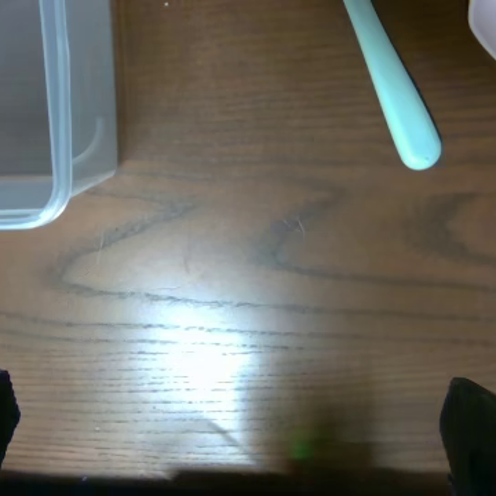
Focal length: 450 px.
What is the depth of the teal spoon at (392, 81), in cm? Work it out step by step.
Real span ≈ 1.8 cm
Opposite edges: (375, 88), (409, 75)
Span in pixels = √((409 - 375)² + (88 - 75)²) = 36 px
Depth = focal length · real span / span in pixels = 450 · 1.8 / 36 = 22.5 cm
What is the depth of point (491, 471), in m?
0.078
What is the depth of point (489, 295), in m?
0.262
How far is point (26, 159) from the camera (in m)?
0.272
